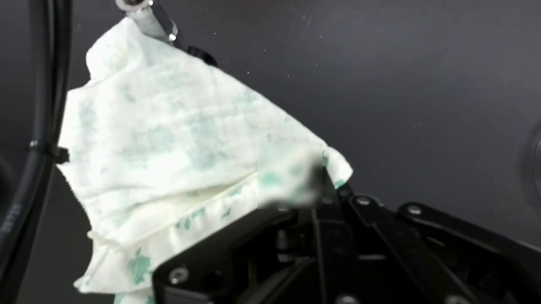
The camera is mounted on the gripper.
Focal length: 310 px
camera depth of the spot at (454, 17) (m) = 0.352
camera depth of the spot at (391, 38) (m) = 0.352
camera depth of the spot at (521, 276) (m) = 0.090
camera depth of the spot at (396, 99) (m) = 0.358
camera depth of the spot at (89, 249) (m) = 0.362
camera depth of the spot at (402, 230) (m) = 0.100
